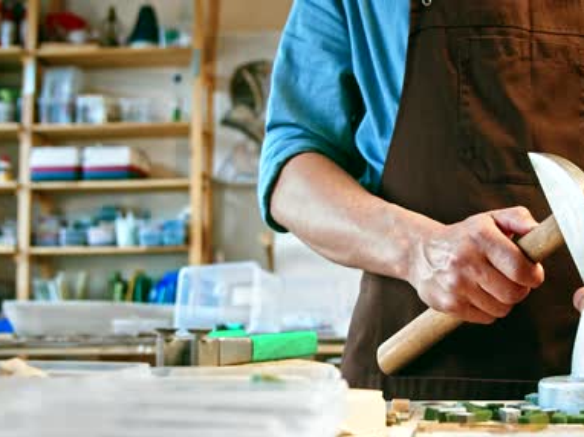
(1) What's the grasp width for the hammer wooden handle?
Solution: Around 0.033 m, I'd say.
(2) Of the clear plastic container seen at x=262, y=300 and the hammer, which is a longer way from the camera?
Solution: My answer is the clear plastic container.
(3) Quick question, how long is the clear plastic container seen at x=262, y=300?
Solution: 0.357 m.
(4) what's the real distance the hammer seen at x=537, y=245 to the clear plastic container seen at x=262, y=300
Solution: ~1.268 m
